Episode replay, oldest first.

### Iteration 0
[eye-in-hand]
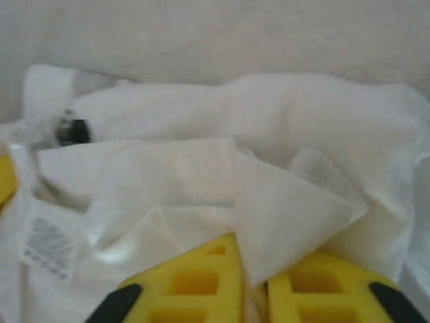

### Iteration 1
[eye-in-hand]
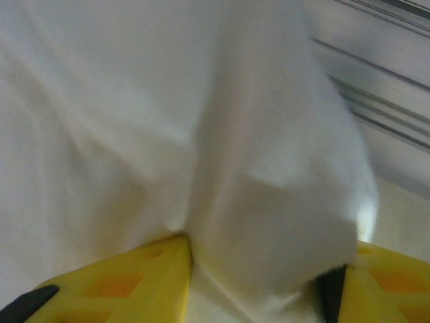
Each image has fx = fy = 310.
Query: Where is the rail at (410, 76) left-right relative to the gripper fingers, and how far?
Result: 48 millimetres right
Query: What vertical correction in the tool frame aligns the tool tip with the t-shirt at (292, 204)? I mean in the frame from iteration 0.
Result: 25 millimetres up
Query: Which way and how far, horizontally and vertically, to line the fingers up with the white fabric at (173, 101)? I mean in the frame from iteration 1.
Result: 28 millimetres left / 35 millimetres up
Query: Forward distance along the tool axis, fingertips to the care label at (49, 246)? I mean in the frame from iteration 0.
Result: approx. 32 millimetres
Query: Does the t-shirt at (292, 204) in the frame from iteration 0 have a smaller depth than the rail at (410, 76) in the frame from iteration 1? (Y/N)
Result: Y
